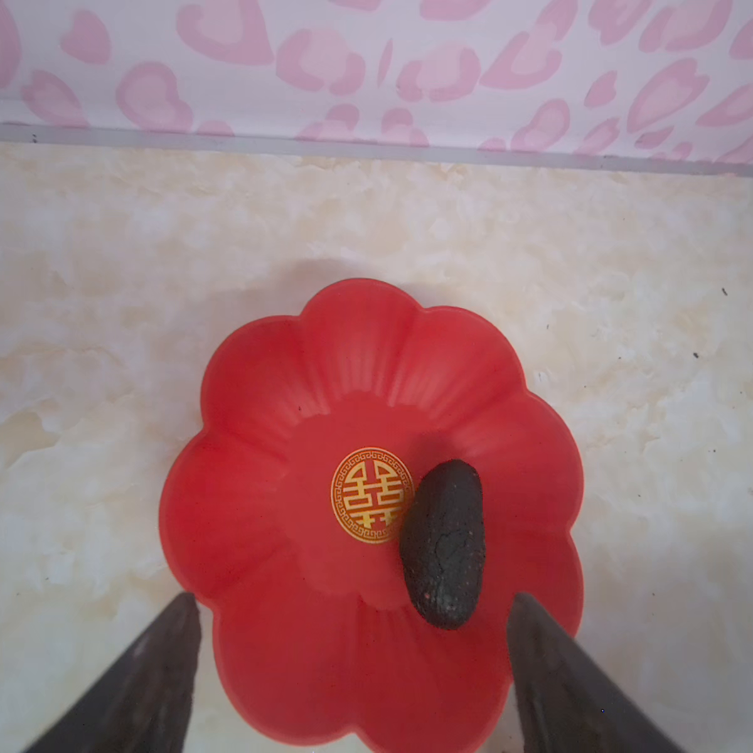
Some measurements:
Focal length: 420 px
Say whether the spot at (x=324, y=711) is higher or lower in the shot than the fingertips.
Lower.
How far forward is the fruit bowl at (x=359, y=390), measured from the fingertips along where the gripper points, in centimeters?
21.2 cm forward.
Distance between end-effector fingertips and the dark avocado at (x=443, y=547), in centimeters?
approx 16.4 cm
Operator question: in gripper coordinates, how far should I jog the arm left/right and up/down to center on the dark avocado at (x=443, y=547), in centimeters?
5.5 cm right, 10.4 cm down.
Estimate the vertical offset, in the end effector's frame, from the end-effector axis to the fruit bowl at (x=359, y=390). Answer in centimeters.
6.1 cm down.
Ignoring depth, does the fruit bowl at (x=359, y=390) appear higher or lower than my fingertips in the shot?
Higher.
